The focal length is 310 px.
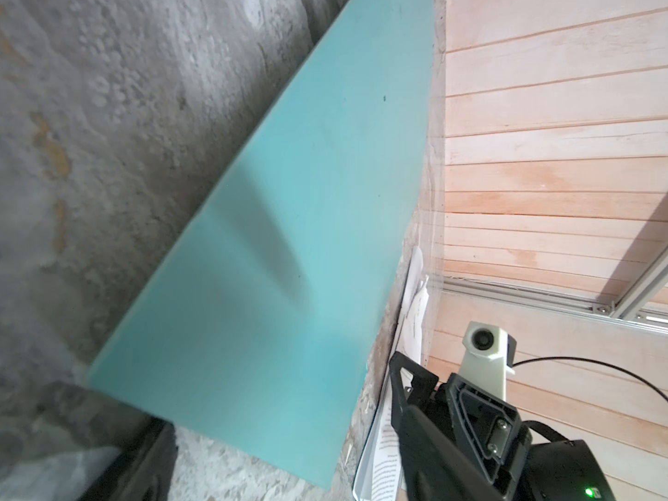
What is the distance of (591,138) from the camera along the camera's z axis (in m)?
0.56

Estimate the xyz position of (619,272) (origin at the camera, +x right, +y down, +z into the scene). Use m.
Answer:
(0.609, 0.045, 0.784)

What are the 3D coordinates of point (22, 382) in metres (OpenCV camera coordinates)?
(-0.064, 0.025, 0.055)

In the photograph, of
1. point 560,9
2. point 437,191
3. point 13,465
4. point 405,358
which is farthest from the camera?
point 437,191

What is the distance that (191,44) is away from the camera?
0.08 metres

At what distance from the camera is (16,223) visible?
0.05 meters

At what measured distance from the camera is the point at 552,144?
1.909ft

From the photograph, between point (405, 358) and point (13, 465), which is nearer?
point (13, 465)

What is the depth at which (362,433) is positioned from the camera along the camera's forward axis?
320 millimetres

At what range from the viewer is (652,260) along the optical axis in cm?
69.3

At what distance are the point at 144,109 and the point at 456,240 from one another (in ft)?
2.76

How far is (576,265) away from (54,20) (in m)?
0.96

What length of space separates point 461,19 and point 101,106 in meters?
0.53

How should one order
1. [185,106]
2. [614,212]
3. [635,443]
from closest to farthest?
[185,106]
[614,212]
[635,443]

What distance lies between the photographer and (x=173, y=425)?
8.5 centimetres

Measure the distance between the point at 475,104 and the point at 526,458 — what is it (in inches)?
18.45

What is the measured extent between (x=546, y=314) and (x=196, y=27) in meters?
1.02

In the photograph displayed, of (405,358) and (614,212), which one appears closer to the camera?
(405,358)

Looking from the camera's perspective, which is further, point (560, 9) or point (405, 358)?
point (560, 9)

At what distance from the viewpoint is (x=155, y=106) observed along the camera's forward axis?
7.5 centimetres

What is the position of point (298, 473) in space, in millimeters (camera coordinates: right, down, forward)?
(-22, 124, 183)

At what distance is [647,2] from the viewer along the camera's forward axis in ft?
1.38

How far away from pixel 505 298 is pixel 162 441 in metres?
0.99
